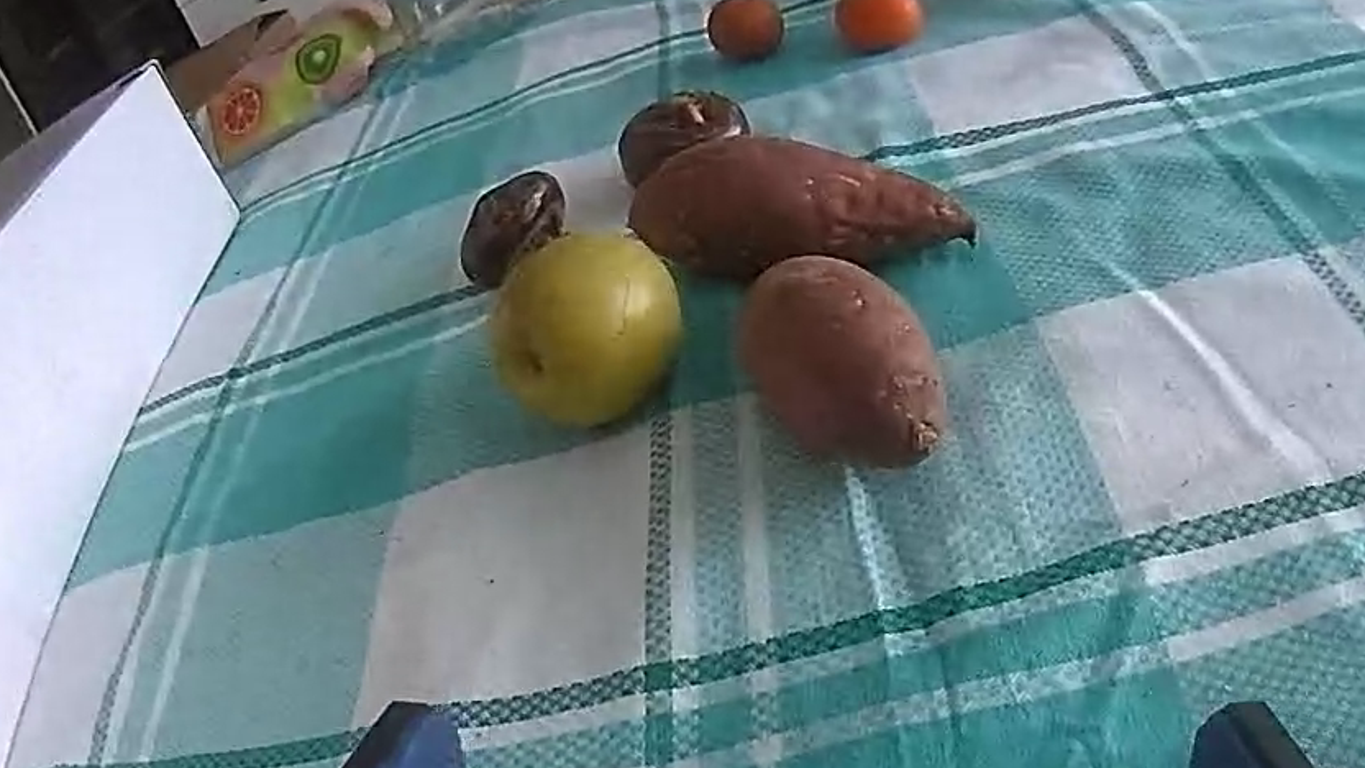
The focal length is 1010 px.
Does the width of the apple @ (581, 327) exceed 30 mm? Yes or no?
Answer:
Yes.
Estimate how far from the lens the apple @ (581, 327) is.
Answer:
Around 239 mm.
